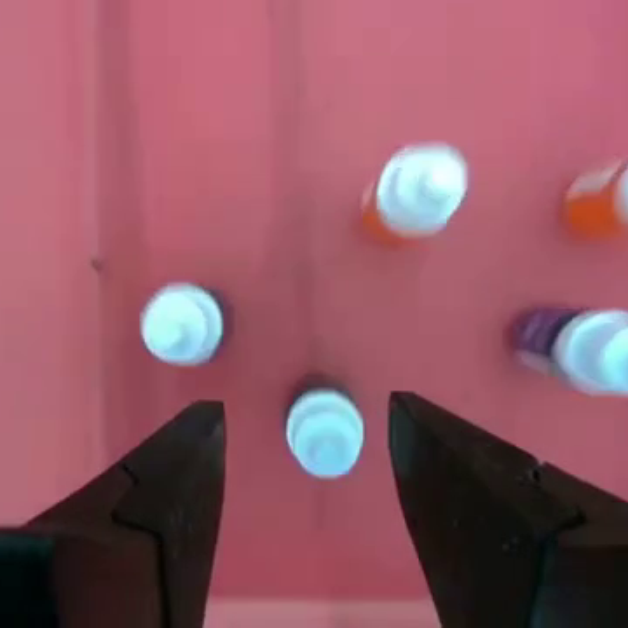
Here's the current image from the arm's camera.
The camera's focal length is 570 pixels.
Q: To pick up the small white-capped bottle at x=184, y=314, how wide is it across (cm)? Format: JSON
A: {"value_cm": 1.9}
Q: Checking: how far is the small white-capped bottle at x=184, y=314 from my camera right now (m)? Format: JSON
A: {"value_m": 0.130}
